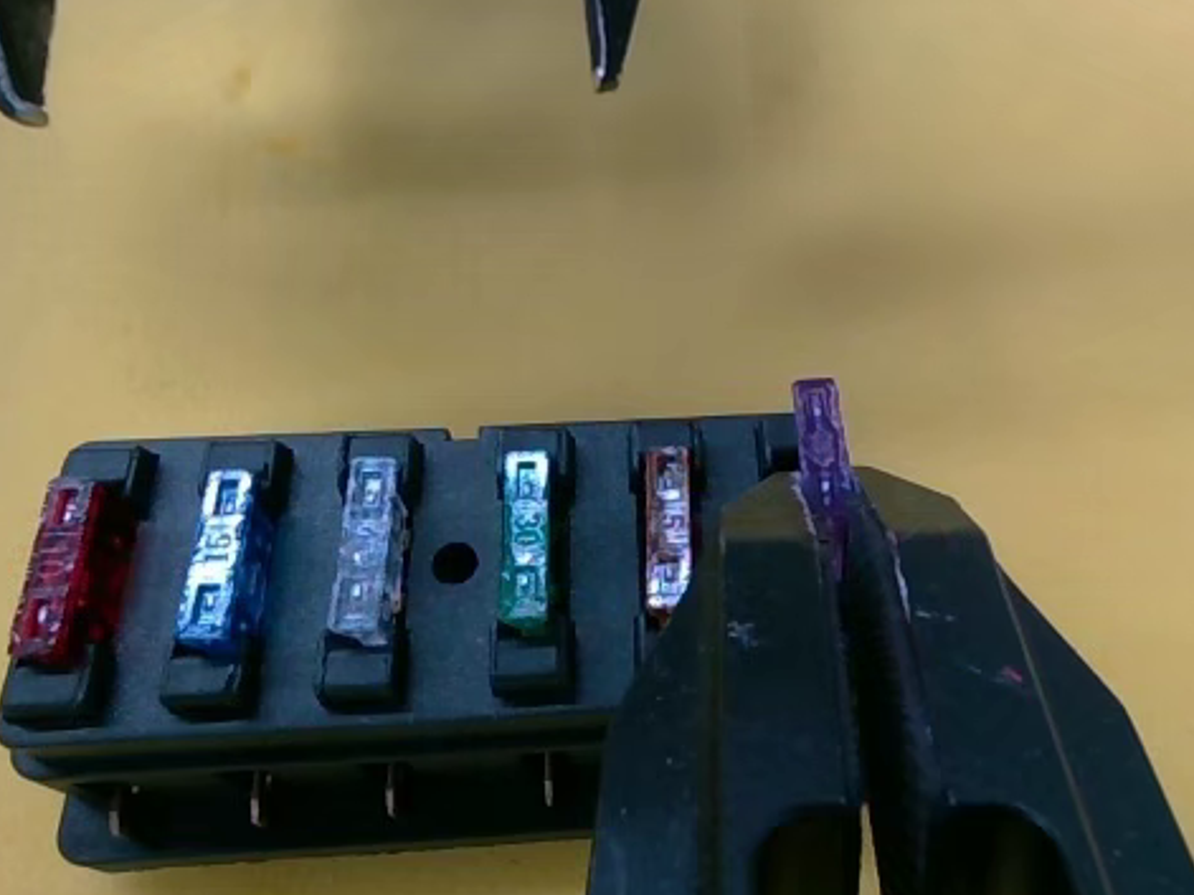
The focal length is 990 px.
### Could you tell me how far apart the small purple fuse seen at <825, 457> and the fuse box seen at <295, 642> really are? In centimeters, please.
Approximately 6.3 centimeters.

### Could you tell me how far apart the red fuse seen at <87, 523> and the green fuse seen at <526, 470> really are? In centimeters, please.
Approximately 4.9 centimeters.

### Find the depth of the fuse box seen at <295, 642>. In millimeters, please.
Roughly 110 millimeters.

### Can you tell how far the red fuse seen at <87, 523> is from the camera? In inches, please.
It's roughly 4.3 inches from the lens.

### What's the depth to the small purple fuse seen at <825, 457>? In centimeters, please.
Somewhere near 9.8 centimeters.

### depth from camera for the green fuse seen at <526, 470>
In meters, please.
I'd estimate 0.115 meters.

